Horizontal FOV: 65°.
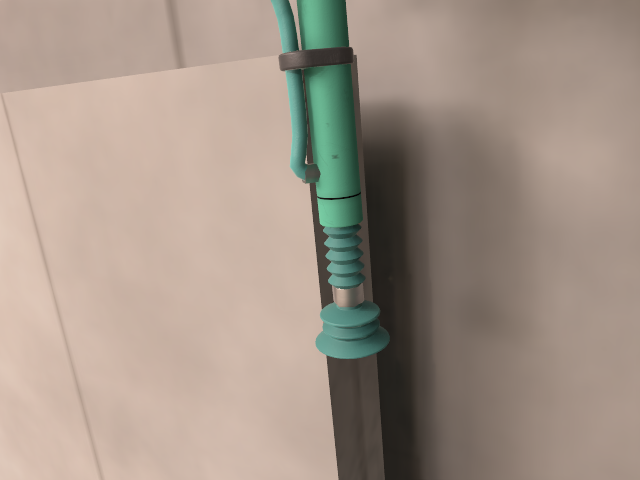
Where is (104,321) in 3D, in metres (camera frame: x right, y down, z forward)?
(-0.179, 0.068, 0.419)

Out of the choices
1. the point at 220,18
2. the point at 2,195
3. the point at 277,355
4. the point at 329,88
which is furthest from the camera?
the point at 220,18

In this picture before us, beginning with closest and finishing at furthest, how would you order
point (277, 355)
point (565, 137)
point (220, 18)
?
point (277, 355) < point (565, 137) < point (220, 18)

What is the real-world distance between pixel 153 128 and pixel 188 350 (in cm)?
16.5

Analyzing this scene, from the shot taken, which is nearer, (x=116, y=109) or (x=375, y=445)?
(x=116, y=109)

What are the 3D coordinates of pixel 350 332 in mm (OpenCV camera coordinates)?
(13, 39, 211)

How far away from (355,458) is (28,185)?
0.338 m

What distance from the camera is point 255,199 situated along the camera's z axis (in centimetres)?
31.0

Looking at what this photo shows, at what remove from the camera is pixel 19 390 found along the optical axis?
0.523m

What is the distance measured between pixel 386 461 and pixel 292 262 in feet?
1.058

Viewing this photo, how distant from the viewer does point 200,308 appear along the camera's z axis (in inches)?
14.22

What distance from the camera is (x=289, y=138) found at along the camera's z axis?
0.939ft

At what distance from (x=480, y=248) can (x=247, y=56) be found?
27.1 cm

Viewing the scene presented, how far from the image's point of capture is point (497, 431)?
0.460 meters

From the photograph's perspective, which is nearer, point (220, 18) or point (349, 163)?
point (349, 163)

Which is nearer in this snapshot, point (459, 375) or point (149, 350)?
point (149, 350)

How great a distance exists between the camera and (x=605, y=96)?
1.134 ft

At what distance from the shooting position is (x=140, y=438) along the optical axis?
0.446 m

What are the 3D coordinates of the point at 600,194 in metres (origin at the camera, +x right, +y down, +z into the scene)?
(0.203, -0.033, 0.365)

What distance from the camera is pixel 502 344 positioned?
43.3cm

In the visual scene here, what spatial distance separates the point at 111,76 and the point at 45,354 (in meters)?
0.298

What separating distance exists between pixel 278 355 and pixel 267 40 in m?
0.280

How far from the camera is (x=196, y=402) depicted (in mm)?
395
